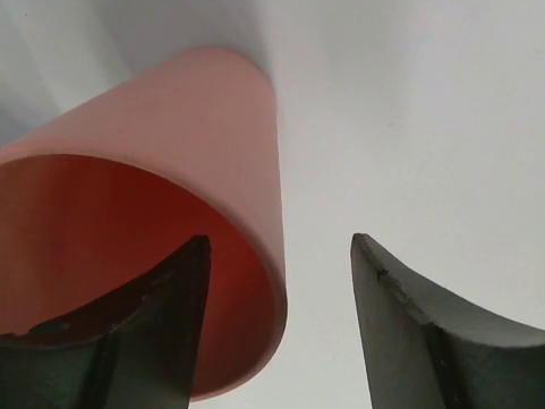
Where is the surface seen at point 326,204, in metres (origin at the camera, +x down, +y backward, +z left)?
(0.000, -0.240, -0.030)

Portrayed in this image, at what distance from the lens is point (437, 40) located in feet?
0.614

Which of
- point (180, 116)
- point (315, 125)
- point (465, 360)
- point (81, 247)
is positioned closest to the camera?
point (465, 360)

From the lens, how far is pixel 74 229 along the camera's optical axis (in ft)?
0.503

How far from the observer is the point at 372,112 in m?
0.209

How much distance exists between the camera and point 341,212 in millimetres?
242

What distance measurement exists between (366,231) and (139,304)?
0.585 feet

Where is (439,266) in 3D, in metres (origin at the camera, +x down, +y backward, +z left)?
(0.036, -0.258, -0.098)

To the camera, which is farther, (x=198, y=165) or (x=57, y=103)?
(x=57, y=103)

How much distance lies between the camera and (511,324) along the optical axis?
0.074 meters

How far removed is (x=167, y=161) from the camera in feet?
0.290

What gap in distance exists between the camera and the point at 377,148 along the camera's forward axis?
0.718 ft

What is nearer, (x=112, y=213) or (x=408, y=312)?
(x=408, y=312)

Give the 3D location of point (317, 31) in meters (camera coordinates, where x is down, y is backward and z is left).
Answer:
(-0.076, -0.190, -0.020)

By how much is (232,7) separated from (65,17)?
77mm

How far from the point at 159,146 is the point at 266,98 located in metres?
0.101

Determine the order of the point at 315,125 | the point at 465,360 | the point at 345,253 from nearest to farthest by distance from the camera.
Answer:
the point at 465,360, the point at 315,125, the point at 345,253

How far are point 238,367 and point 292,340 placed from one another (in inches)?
7.29

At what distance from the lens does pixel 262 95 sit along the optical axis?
178 millimetres

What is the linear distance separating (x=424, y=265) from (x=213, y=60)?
168 mm

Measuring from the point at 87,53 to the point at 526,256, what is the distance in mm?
255

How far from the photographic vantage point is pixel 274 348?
0.118m

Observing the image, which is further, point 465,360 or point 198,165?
point 198,165
